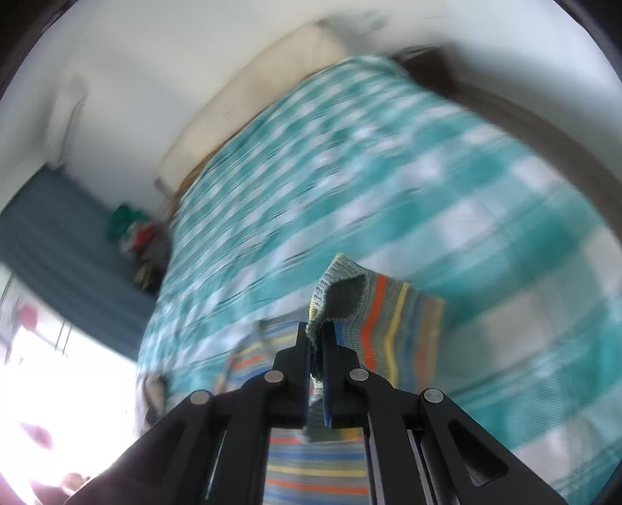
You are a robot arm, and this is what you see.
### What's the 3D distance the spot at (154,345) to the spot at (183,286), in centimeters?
That's roughly 34.5 centimetres.

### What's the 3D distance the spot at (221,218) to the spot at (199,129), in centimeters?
That's roughly 74.3 centimetres.

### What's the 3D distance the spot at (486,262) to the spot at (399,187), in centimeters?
That's roughly 25.2 centimetres.

